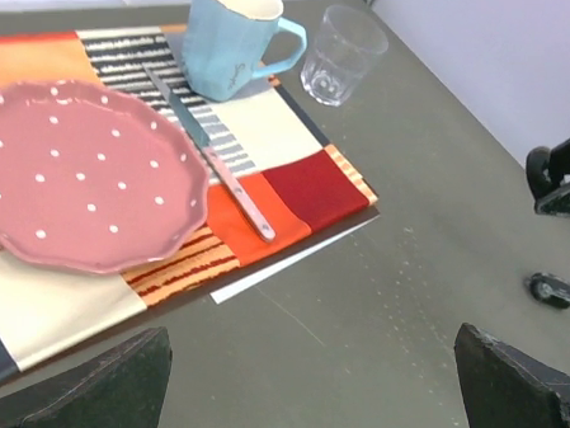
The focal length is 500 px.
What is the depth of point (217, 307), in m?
0.405
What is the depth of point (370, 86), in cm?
69.8
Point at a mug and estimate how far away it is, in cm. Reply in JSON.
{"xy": [234, 18], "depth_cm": 44.3}
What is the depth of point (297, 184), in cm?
51.6
